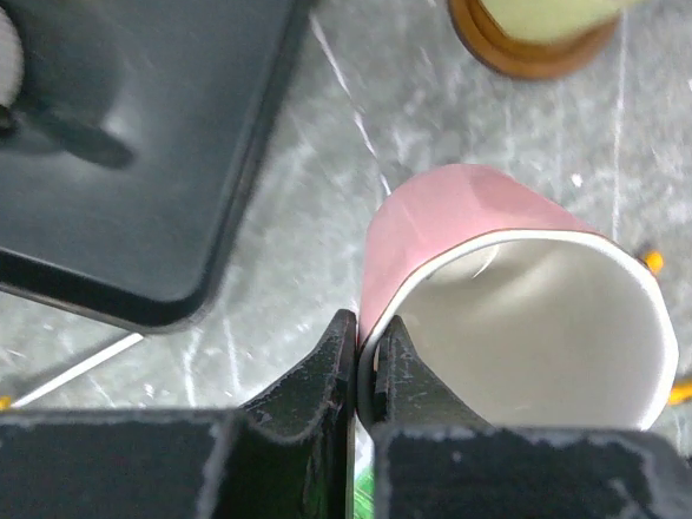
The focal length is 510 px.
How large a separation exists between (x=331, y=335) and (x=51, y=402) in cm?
29.9

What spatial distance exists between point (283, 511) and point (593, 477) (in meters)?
0.029

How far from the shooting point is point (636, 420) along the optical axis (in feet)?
0.428

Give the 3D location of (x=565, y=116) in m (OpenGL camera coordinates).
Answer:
(0.141, 0.092, -0.314)

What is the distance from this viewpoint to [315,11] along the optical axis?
307 mm

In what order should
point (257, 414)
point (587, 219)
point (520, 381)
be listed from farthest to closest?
point (587, 219), point (520, 381), point (257, 414)

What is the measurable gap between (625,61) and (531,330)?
0.234m

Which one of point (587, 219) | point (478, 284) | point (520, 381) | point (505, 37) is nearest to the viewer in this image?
point (520, 381)

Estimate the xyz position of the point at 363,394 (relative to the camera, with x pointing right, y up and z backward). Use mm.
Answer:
(3, -23, -86)

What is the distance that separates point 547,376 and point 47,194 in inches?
11.88

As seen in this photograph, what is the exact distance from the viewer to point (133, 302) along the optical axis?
0.326 m

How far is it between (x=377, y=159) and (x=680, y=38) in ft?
0.695

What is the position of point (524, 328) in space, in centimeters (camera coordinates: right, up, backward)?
(6.3, -2.4, -17.5)

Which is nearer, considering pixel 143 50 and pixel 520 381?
pixel 520 381

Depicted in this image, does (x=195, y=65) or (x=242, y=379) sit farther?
(x=242, y=379)

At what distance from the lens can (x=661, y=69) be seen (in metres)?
0.309

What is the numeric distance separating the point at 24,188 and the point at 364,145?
20.5 cm

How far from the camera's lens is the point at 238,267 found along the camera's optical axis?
0.329 m

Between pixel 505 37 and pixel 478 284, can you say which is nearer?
pixel 478 284

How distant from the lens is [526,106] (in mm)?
314

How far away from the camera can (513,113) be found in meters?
0.314

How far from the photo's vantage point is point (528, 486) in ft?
0.099

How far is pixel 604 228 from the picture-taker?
0.325 m
